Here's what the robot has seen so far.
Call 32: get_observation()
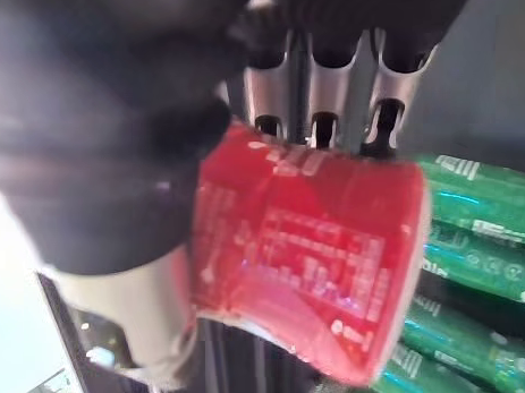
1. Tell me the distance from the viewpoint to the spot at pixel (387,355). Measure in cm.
approx. 8.3 cm
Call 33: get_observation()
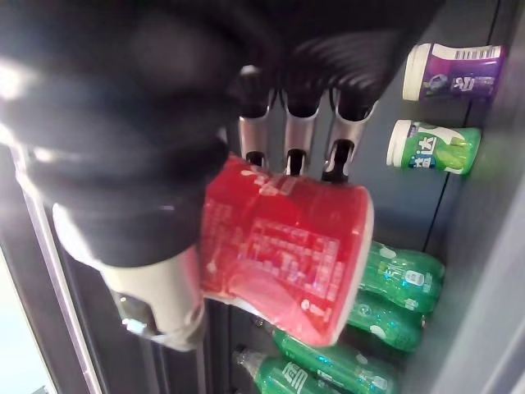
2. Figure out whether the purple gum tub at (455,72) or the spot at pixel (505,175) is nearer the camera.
the spot at pixel (505,175)
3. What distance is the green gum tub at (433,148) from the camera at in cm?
approx. 29.1 cm
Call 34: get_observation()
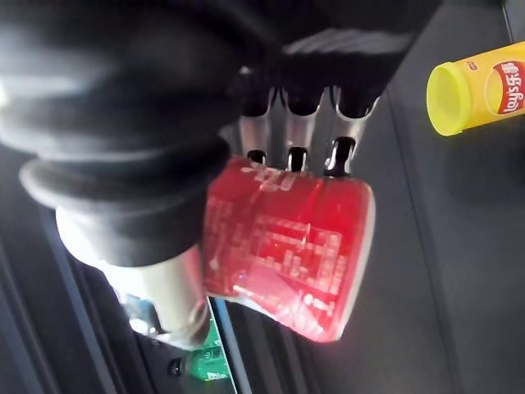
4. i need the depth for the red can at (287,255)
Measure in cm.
approx. 9.0 cm
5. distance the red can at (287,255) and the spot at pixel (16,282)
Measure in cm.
approx. 57.2 cm
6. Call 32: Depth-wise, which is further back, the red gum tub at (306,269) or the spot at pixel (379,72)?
the spot at pixel (379,72)
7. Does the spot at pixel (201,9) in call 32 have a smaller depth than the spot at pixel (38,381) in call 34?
yes
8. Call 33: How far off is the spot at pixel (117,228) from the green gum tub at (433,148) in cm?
approx. 34.1 cm
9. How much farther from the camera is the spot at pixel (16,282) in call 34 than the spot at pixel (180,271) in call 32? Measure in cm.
36.8 cm
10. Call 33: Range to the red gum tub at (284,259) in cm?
approx. 8.5 cm
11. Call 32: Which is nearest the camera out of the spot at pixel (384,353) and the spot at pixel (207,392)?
the spot at pixel (384,353)
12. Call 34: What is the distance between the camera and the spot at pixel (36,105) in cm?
approx. 4.3 cm
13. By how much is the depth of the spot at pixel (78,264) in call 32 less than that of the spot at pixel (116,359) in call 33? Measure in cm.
34.6 cm
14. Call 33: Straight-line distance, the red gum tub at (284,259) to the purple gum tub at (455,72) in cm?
approx. 31.8 cm
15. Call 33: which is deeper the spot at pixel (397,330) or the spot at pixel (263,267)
the spot at pixel (397,330)
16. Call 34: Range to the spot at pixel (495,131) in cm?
approx. 39.1 cm
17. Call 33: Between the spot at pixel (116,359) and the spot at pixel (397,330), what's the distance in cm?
approx. 42.4 cm
